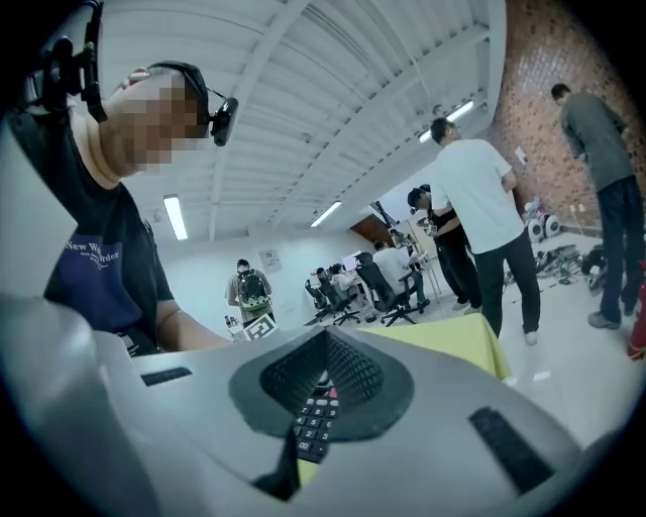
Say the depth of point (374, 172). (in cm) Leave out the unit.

327

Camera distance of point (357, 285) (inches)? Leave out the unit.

124

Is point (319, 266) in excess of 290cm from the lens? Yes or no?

Yes.

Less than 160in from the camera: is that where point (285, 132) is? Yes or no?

Yes.

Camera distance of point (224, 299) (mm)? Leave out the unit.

2811

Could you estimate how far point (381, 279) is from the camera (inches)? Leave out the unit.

68

